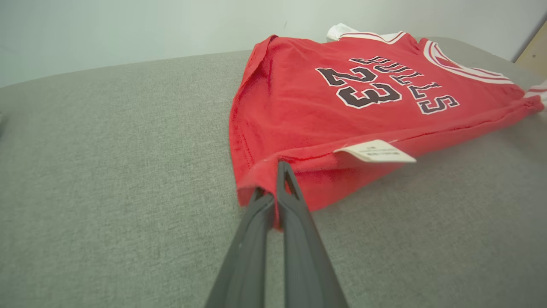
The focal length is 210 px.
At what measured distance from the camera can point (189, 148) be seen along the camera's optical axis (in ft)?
0.595

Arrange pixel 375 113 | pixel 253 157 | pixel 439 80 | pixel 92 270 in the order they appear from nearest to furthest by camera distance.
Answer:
pixel 92 270 → pixel 253 157 → pixel 375 113 → pixel 439 80

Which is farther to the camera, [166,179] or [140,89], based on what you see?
[140,89]

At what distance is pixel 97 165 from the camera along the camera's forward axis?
0.166 m

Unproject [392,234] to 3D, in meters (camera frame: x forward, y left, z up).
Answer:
(0.148, -0.086, -0.051)

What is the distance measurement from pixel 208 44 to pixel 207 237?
0.492 metres

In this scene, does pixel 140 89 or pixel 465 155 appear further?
pixel 140 89

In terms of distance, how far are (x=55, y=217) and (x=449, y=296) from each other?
10.76 inches

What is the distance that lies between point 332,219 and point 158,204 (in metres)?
0.127

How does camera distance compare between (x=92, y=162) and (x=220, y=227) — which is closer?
(x=220, y=227)

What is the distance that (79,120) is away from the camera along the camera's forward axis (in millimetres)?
204

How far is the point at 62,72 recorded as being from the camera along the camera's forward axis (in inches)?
16.01

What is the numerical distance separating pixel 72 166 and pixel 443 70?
19.85 inches

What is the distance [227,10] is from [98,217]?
19.31 inches

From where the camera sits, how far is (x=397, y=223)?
15.3 cm

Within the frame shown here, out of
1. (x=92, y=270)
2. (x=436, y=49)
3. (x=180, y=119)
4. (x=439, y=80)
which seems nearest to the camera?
(x=92, y=270)

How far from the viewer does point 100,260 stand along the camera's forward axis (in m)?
0.124

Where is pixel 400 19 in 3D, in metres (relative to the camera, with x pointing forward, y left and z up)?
(0.605, -0.387, 0.443)

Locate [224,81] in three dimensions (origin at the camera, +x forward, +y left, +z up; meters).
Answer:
(0.259, 0.063, 0.105)

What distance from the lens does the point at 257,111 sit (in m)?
0.225

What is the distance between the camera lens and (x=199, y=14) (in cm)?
43.5

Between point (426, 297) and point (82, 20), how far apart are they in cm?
64.0

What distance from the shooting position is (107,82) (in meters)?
0.263
